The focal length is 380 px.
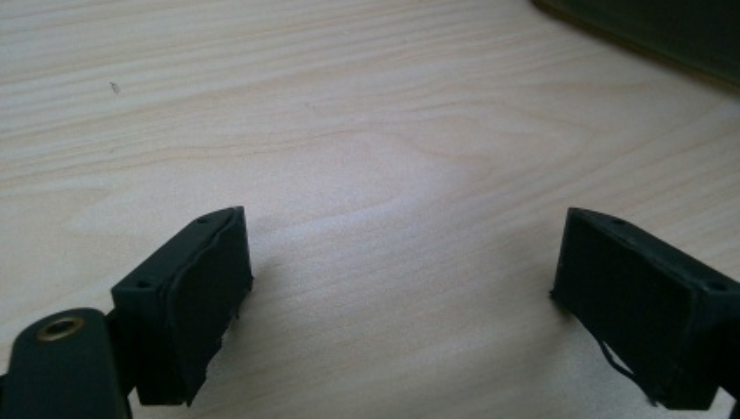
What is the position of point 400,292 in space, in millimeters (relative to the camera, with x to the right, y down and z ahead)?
(9, 23, 101)

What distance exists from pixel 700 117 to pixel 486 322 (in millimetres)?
108

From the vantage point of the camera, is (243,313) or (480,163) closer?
(243,313)

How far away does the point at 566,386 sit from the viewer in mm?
91

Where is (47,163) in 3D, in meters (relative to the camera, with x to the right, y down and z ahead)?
(-0.104, -0.015, 0.122)

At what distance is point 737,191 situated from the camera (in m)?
0.115

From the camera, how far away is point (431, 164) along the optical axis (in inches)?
4.72

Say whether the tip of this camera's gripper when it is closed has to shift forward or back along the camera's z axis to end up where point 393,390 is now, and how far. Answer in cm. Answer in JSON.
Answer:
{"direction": "back", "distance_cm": 2.2}

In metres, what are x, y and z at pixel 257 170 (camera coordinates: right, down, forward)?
(-0.035, -0.012, 0.119)

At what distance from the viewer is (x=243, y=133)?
0.415 ft

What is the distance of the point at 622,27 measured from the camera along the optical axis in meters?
0.140

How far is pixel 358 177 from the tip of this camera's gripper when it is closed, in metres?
0.022

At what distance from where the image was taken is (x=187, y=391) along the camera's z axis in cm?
6.5

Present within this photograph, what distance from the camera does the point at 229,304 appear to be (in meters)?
0.080

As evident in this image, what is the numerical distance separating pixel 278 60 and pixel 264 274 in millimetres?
84

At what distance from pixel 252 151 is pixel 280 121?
15 millimetres

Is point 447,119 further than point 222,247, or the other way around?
point 447,119

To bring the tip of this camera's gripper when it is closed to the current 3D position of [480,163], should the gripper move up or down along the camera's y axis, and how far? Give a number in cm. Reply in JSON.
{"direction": "up", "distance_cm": 2.1}

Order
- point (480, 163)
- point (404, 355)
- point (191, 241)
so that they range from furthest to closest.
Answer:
point (480, 163) → point (404, 355) → point (191, 241)

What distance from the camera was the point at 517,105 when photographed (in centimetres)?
13.1

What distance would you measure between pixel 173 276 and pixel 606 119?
0.138 meters

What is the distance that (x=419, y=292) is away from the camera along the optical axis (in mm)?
101

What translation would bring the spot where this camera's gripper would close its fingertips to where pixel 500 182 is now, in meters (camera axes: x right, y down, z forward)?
(0.030, -0.015, 0.004)

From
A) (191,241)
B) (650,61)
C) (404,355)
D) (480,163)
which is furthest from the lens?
(650,61)

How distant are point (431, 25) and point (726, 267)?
126 millimetres

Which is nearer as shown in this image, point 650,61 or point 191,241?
point 191,241

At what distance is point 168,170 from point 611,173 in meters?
0.141
